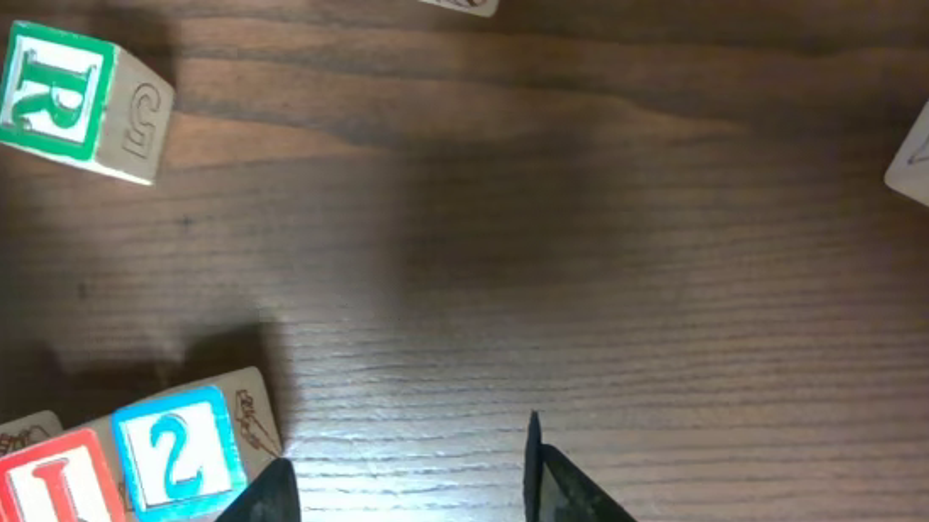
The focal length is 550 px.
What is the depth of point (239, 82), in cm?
16.0
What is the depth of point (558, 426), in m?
0.16
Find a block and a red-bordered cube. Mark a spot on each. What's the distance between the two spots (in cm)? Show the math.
Block: at (85, 107), depth: about 13.3 cm
Red-bordered cube: at (55, 483), depth: about 13.5 cm
Offset across the image: about 9.3 cm
Depth offset = 13.5 - 13.3 = 0.2 cm
Distance = sqrt(offset across the image^2 + depth offset^2) = sqrt(9.3^2 + 0.2^2) = 9.3 cm
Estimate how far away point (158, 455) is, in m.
0.13
